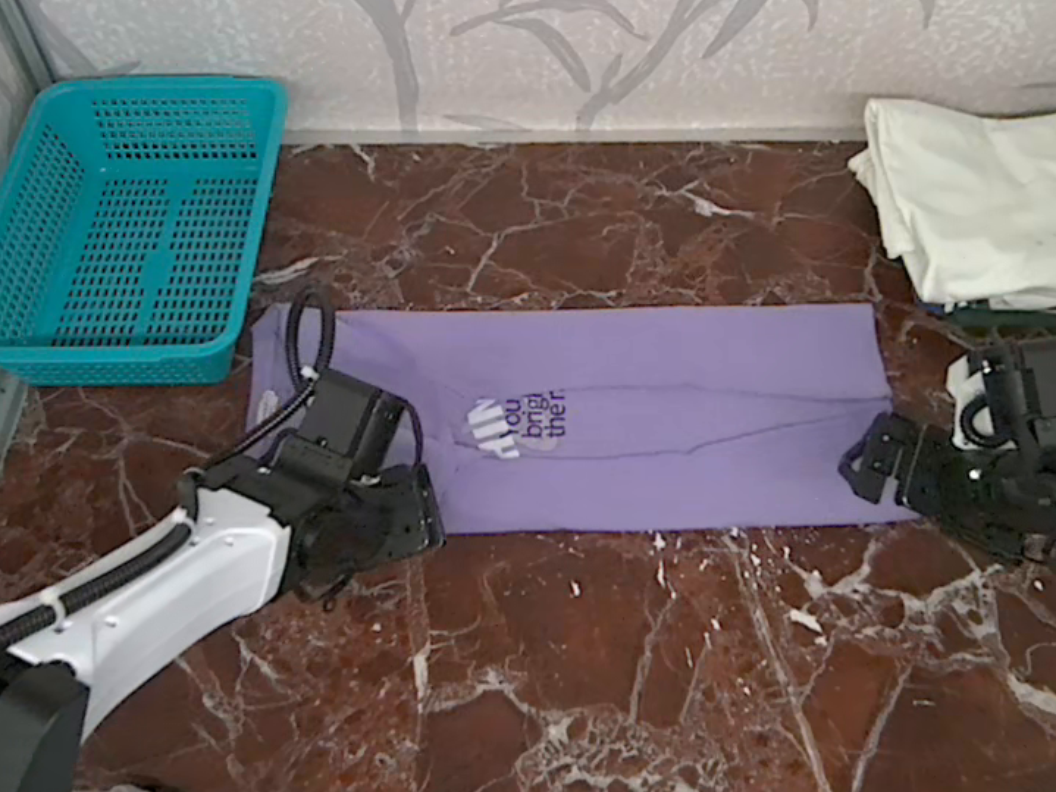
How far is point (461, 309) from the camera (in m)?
1.092
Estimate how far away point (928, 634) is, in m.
0.883
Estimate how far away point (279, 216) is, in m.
1.177
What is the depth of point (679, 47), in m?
1.201
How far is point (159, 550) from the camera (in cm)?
55.4
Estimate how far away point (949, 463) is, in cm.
77.8
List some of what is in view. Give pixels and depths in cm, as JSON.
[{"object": "teal plastic basket", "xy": [125, 243], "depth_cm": 114.3}, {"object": "folded cream t-shirt", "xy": [1039, 207], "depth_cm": 106.1}]
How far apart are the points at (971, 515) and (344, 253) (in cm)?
66.5
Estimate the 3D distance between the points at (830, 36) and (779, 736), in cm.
71.5
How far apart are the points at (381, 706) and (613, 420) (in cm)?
32.0
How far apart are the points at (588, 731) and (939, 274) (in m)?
0.512
